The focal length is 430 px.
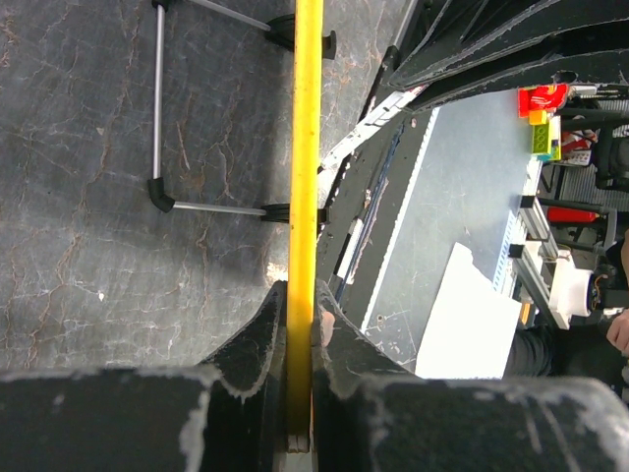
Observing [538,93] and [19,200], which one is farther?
[538,93]

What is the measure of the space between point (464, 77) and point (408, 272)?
36.5 centimetres

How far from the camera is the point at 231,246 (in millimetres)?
347

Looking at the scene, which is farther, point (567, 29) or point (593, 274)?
point (593, 274)

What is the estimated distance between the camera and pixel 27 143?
23.6cm

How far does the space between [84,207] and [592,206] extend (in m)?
4.502

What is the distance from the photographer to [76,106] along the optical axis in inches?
10.01

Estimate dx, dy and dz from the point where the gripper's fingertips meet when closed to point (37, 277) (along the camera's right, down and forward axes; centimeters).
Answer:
(-15.7, 0.6, 9.5)

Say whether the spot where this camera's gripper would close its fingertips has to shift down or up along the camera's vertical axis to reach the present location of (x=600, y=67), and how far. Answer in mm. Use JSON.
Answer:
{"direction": "up", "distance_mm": 95}

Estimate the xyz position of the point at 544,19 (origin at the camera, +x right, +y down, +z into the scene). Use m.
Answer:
(0.100, -0.094, 0.185)

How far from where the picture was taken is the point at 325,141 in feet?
1.397

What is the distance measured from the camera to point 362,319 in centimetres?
48.6

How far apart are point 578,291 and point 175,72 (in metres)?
1.017

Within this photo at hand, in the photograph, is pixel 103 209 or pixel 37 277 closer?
pixel 37 277

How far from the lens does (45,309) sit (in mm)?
248

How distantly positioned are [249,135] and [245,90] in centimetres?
3.6

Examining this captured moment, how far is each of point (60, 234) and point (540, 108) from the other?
907 millimetres

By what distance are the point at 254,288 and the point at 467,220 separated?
43.7 centimetres

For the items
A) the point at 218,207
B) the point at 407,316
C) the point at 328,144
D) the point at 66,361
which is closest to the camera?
the point at 66,361

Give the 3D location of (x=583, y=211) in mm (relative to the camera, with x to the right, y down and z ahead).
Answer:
(2474, -223, 3946)

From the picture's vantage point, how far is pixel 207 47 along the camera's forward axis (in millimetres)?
320

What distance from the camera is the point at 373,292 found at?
50.1cm

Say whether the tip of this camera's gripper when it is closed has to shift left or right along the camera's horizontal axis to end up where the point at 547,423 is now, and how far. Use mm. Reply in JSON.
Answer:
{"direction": "right", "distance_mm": 23}

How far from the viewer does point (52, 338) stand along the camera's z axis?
0.252 m

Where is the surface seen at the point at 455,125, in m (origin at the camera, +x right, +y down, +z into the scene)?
(0.209, -0.165, 0.636)

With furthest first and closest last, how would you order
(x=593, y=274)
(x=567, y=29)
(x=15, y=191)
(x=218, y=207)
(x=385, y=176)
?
(x=593, y=274) > (x=385, y=176) > (x=218, y=207) > (x=15, y=191) > (x=567, y=29)

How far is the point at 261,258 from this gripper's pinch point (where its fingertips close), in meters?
0.227
